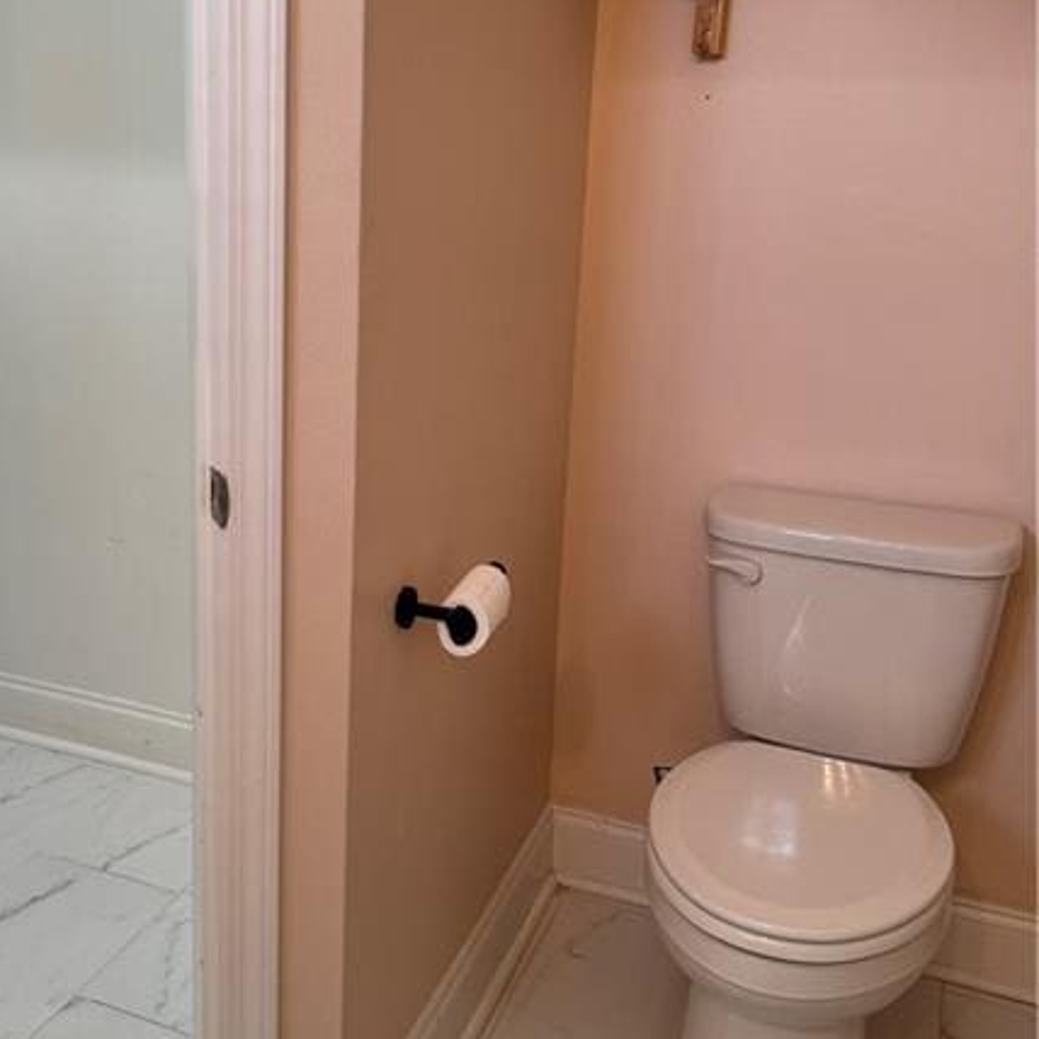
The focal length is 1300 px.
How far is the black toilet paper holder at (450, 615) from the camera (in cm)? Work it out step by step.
Endpoints: (393, 609), (509, 609)
Actual size ≈ 12.6 cm
Apparent size = 509 − 393 = 116 px
Distance from the camera = focal length × actual size ÷ apparent size = 1300 × 12.6 ÷ 116 = 141.2 cm
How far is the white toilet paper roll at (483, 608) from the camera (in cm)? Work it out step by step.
Endpoints: (503, 566), (446, 652)
Actual size ≈ 11.2 cm
Apparent size = √((503 − 446)² + (652 − 566)²) = 103 px
Distance from the camera = focal length × actual size ÷ apparent size = 1300 × 11.2 ÷ 103 = 141.4 cm
